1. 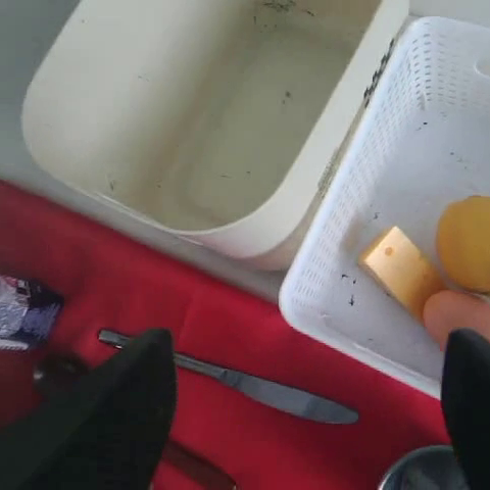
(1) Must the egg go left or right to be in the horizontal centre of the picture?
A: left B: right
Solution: A: left
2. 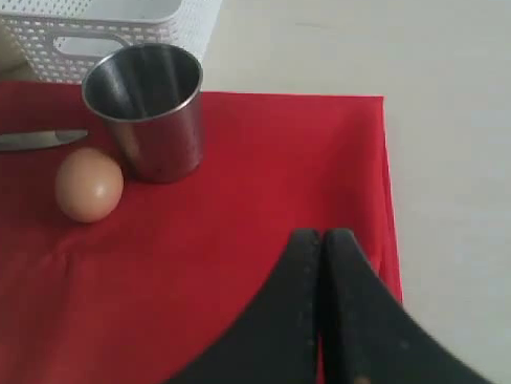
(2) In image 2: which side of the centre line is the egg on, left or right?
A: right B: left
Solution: B: left
